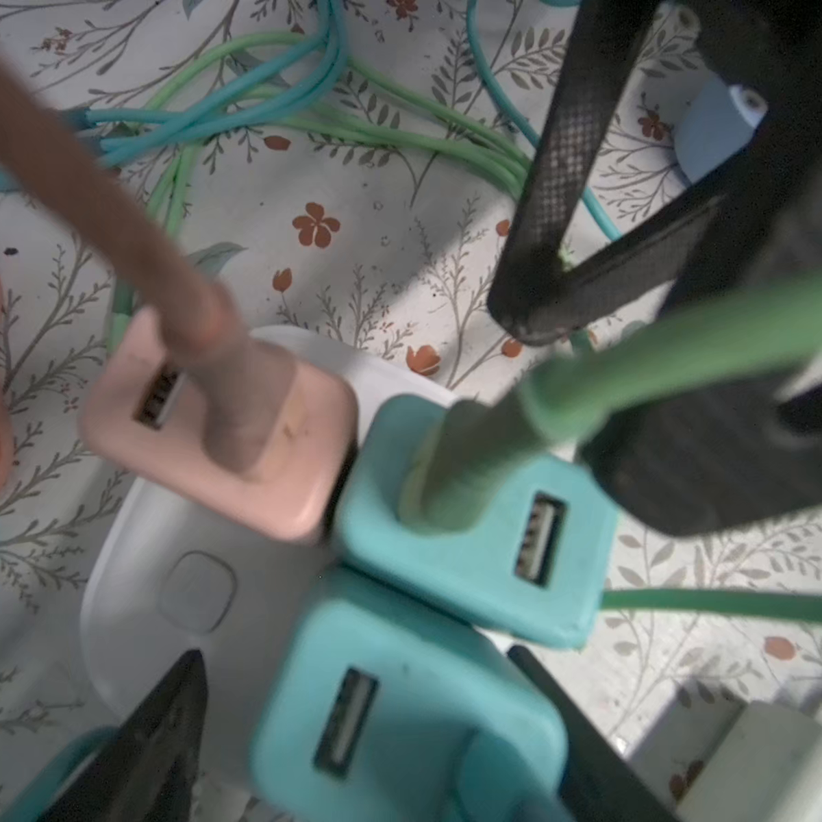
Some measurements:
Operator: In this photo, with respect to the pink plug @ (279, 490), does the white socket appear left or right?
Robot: left
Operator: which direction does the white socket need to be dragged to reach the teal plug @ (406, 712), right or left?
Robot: right
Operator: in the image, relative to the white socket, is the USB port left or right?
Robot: right
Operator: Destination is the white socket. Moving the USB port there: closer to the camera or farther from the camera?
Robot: farther
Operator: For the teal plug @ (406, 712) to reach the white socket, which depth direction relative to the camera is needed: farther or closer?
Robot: farther
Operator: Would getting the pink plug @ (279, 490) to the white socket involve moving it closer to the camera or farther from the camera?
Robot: farther
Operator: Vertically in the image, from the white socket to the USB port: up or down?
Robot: down
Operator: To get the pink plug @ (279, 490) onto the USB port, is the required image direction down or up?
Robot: down
